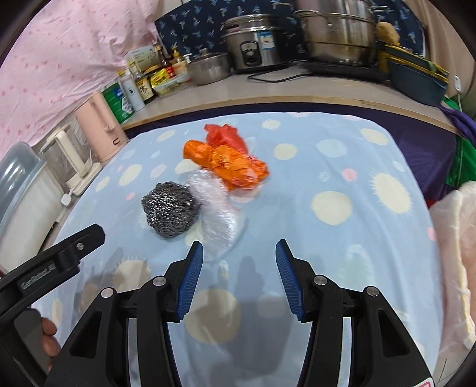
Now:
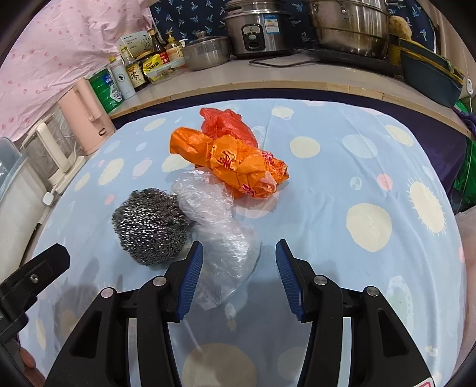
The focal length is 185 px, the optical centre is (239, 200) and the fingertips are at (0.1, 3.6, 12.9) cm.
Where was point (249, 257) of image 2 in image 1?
[238, 225]
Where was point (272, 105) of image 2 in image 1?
[263, 118]
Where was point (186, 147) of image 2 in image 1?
[195, 154]
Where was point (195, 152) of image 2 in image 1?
[201, 157]
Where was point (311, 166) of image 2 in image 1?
[288, 166]
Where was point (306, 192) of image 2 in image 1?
[283, 184]
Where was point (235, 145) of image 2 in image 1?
[229, 151]
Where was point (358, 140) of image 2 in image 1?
[331, 143]
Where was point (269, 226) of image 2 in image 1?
[254, 208]
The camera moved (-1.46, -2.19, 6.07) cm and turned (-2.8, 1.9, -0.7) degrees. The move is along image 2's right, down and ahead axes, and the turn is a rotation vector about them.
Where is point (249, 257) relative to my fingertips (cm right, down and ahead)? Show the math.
Match in image 1: (238, 225)
Lens distortion: small
Without the rotation = (238, 225) rotated by (2.8, -1.9, 0.7) degrees = (232, 216)
Shift in y = 216 − 257 = -41 px
Pixels from centre = 216 − 200 = 16 px
Depth = (focal length × move down − pixels from centre × move ahead) / shift = (185 × (-2.19) − 16 × 6.07) / (-41) = (-405.15 − 97.12) / (-41) = -502.27 / (-41) = 12.3 cm
Right of the camera = (x − centre x) × depth / focal length = (249 − 239) × 12.3 / 185 = 0.7 cm
Down from the camera = (y − centre y) × depth / focal length = (257 − 200) × 12.3 / 185 = 3.8 cm
Offset = (right, down, depth) − fingertips = (0.7, 3.8, 12.3) − (0.1, 3.6, 12.9) = (0.6, 0.2, -0.6) cm
Is that point where the fingertips would close? yes
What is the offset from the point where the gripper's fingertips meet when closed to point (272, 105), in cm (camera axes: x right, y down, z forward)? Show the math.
Match in image 1: (263, 118)
Lens distortion: noticeable, but triangulation still works here
Without the rotation = (263, 118) rotated by (2.8, -1.9, 0.7) degrees = (258, 108)
Shift in x = 258 − 272 = -14 px
Pixels from centre = 258 − 239 = 19 px
Depth = (focal length × move right − pixels from centre × move ahead) / shift = (185 × (-1.46) − 19 × 6.07) / (-14) = (-270.1 − 115.33) / (-14) = -385.43 / (-14) = 27.5 cm
Right of the camera ≈ 5.5 cm
Down from the camera ≈ -15.7 cm
Offset = (right, down, depth) − fingertips = (5.5, -15.7, 27.5) − (0.1, 3.6, 12.9) = (5.4, -19.3, 14.6) cm
Is that point where the fingertips would close? no
